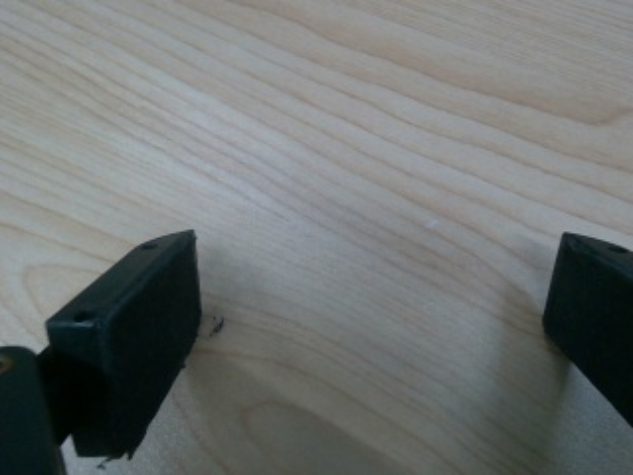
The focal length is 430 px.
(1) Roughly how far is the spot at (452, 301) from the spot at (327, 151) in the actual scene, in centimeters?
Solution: About 5.5 cm
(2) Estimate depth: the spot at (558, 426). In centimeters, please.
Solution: About 9.3 cm
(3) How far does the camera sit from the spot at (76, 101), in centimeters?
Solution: About 13.9 cm
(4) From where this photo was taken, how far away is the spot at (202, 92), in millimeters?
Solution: About 138 mm
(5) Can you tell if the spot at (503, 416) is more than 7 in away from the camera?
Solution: No
